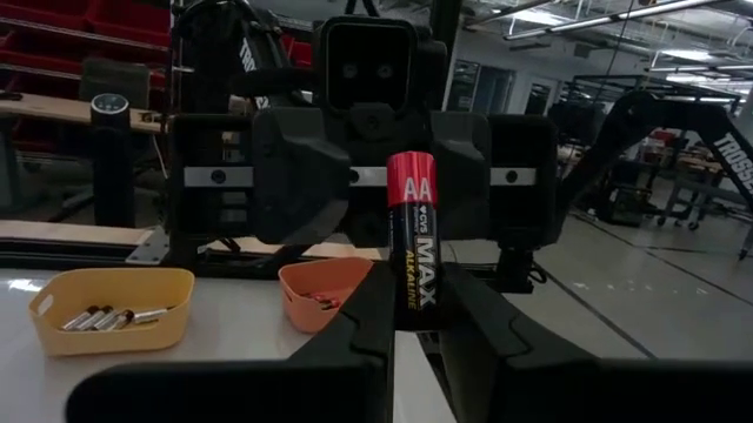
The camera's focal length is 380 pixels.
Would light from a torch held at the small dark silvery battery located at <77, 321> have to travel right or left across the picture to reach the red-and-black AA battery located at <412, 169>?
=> right
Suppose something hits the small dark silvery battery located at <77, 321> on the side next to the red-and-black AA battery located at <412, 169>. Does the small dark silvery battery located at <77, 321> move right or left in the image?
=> left
